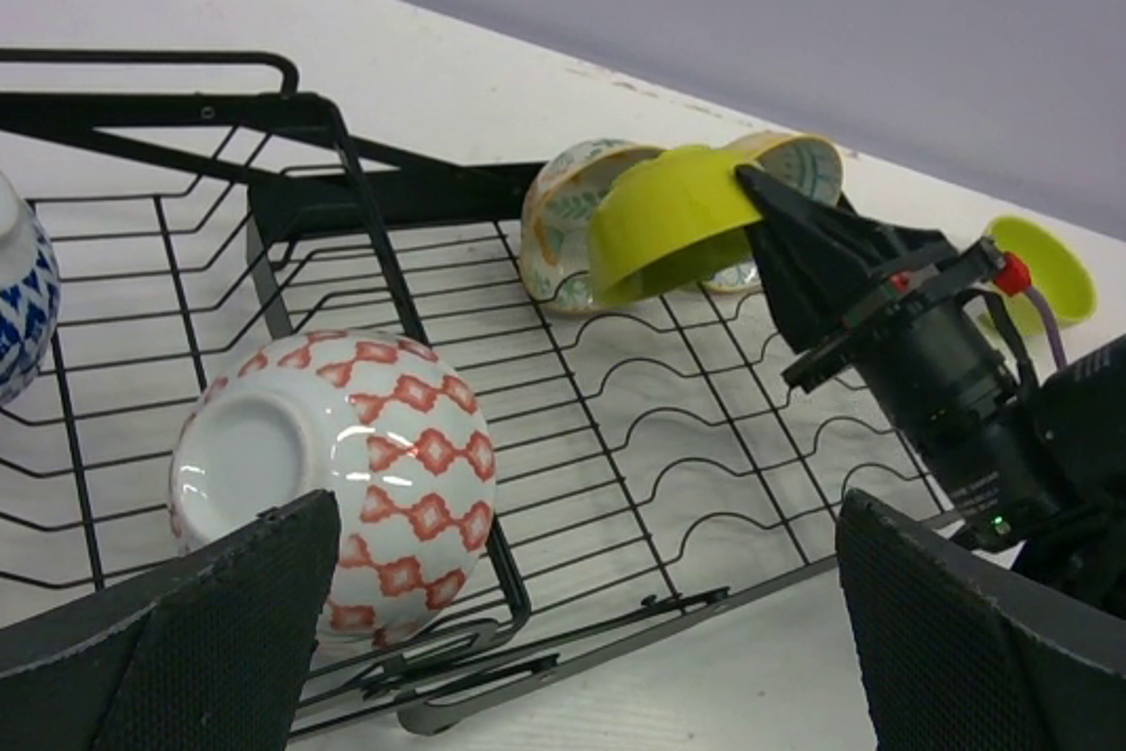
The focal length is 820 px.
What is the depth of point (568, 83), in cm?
65.9
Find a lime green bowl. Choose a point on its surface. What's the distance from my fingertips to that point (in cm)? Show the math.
Where the fingertips would meet: at (577, 545), depth: about 14.8 cm
Lime green bowl: at (673, 222), depth: about 36.6 cm
Forward = object depth - fingertip depth = 36.6 - 14.8 = 21.8 cm
Right of the fingertips: about 3.1 cm
Down from the fingertips: about -10.8 cm
Distance = sqrt(forward^2 + right^2 + down^2) = sqrt(21.8^2 + 3.1^2 + (-10.8)^2) = 24.5 cm
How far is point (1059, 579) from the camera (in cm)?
35.2
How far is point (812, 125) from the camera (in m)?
0.759
